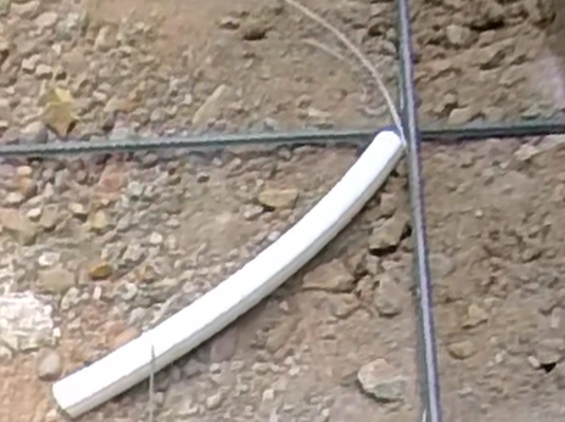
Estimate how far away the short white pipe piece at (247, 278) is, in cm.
67.7
